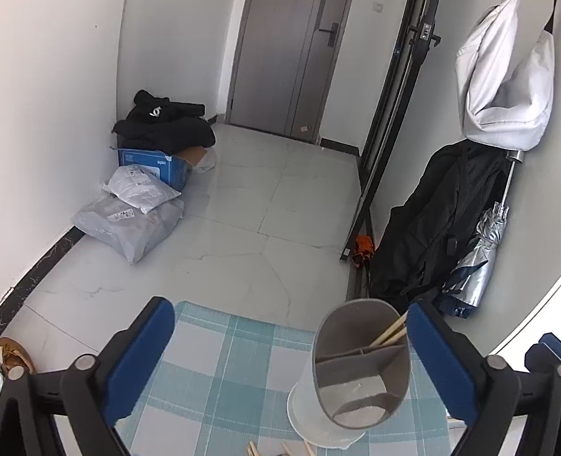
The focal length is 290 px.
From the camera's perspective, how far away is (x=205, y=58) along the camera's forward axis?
175.1 cm

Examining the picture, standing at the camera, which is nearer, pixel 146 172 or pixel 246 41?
pixel 146 172

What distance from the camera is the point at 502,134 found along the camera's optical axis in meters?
0.332

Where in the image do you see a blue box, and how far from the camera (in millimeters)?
[152, 163], 1166 millimeters

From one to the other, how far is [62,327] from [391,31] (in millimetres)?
2643

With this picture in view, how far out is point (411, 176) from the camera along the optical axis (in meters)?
0.980

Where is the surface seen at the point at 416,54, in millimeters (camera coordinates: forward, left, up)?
(702, -422, 542)

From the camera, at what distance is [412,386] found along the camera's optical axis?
35.9cm

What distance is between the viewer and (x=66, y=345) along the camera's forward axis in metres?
0.641

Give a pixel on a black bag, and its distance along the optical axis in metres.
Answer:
(442, 228), 0.444 metres

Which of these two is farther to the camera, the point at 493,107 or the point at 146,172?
the point at 146,172

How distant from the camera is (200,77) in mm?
1801

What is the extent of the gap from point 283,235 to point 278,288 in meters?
0.321

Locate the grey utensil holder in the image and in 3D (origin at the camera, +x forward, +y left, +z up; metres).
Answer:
(361, 364), at (0.259, -0.081, -0.140)

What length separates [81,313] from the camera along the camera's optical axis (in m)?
0.747

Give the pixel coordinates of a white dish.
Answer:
(303,418)

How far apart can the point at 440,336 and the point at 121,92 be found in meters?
1.388

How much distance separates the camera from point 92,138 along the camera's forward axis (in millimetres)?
927

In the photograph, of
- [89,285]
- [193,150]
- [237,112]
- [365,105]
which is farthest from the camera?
[237,112]

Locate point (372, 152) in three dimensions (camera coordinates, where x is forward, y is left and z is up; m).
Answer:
(2.023, -0.694, 0.568)

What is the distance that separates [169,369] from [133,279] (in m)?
0.706

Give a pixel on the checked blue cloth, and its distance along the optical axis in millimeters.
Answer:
[215,376], 337 millimeters
